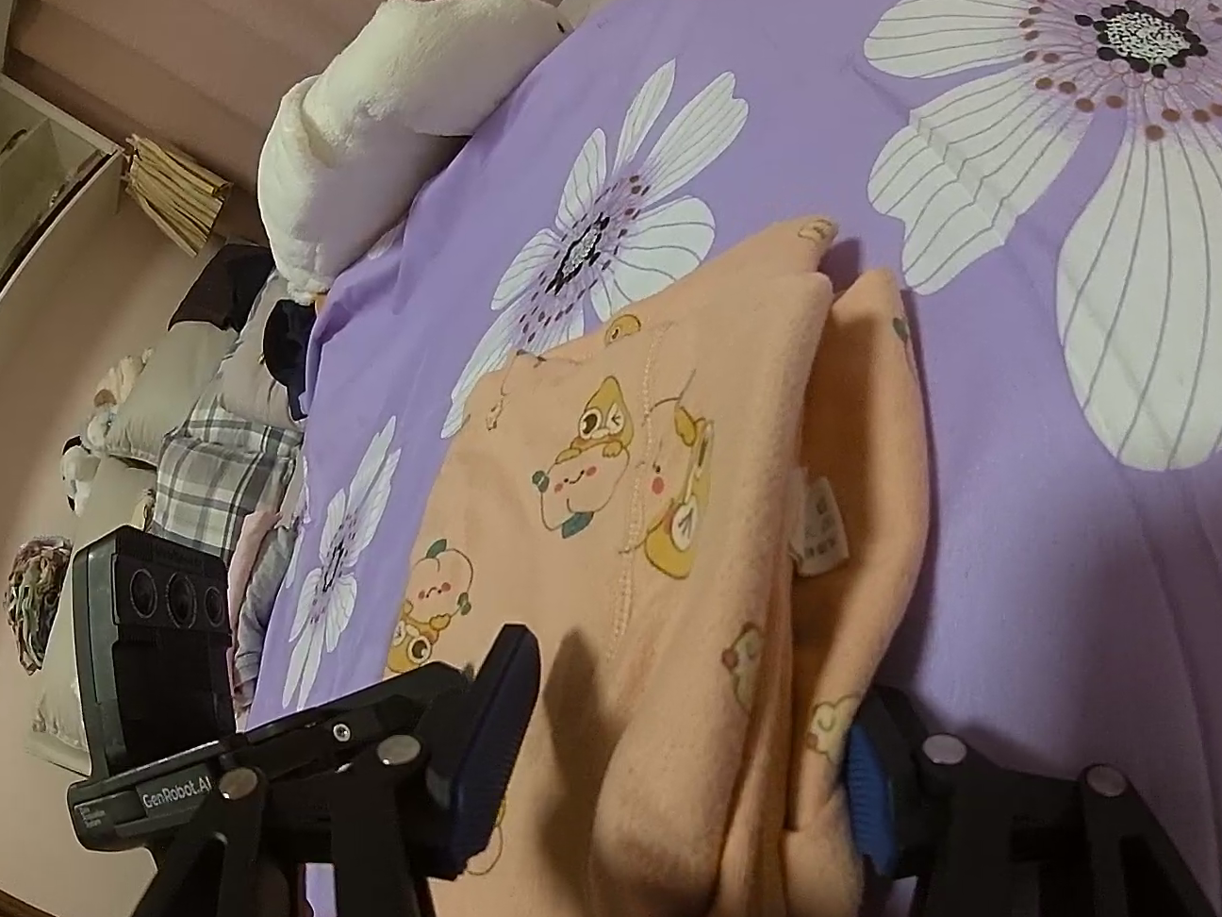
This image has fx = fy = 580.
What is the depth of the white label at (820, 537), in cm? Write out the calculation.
Physical size: about 2.0 cm
Edge pixels: (820, 476), (820, 575)
Size in pixels = 575 - 476 = 99 px
Depth = focal length * physical size / size in pixels = 580 * 2.0 / 99 = 11.7 cm
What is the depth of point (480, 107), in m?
0.393
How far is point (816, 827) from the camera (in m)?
0.081
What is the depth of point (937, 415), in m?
0.112
